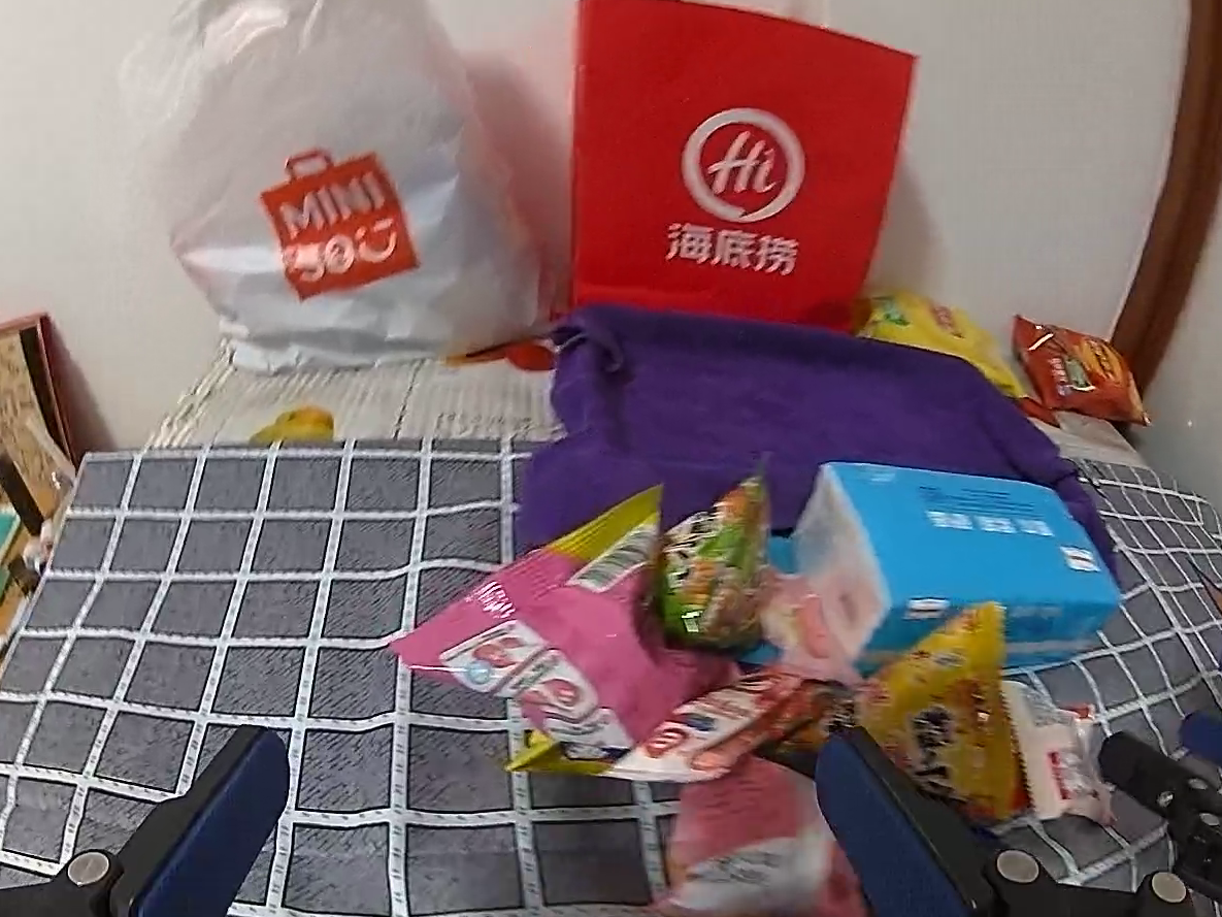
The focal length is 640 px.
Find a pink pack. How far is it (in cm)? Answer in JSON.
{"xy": [562, 632], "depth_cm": 18.8}
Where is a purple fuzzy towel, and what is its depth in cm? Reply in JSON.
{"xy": [676, 399], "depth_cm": 40.2}
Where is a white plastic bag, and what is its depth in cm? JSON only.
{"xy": [327, 175], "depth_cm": 32.0}
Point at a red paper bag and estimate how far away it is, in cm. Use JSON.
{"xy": [733, 166], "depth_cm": 36.2}
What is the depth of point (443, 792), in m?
0.207
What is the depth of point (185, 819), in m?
0.072
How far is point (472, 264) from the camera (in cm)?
38.6
